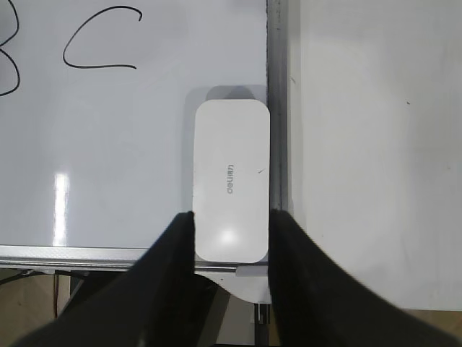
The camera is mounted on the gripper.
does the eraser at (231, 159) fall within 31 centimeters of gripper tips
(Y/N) Y
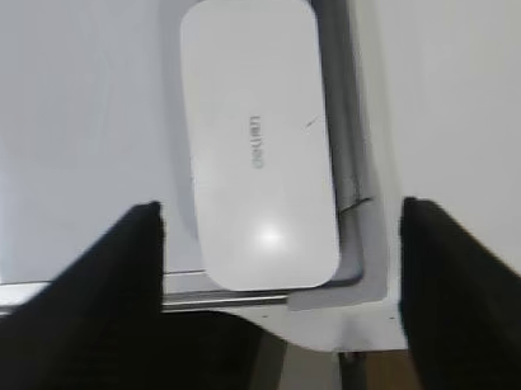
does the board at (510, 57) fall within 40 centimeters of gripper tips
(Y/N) Y
